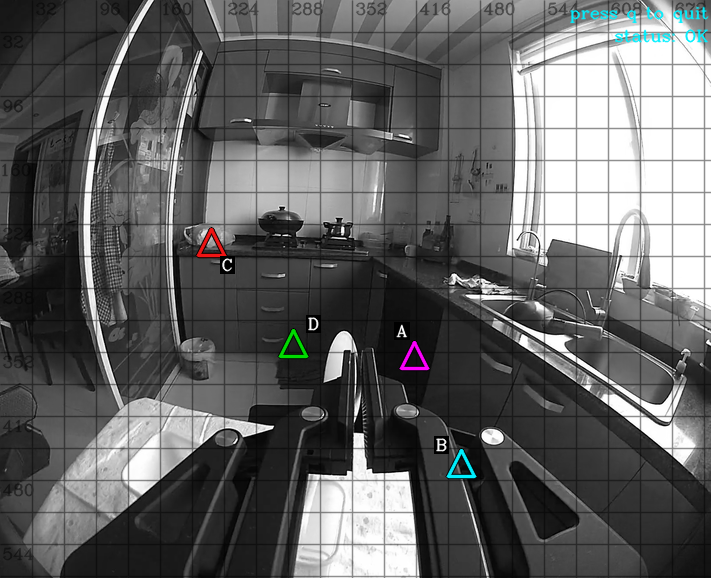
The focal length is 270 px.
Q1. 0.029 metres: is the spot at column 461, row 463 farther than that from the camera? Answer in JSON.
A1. {"result": true}

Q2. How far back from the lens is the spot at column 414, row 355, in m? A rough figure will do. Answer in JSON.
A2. {"result_m": 1.1}

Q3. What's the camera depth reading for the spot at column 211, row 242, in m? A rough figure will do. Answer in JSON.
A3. {"result_m": 1.6}

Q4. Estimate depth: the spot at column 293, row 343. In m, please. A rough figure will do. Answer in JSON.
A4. {"result_m": 1.8}

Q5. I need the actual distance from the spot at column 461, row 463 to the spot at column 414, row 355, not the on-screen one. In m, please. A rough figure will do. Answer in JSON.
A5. {"result_m": 1.1}

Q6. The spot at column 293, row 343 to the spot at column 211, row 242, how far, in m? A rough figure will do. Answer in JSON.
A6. {"result_m": 0.9}

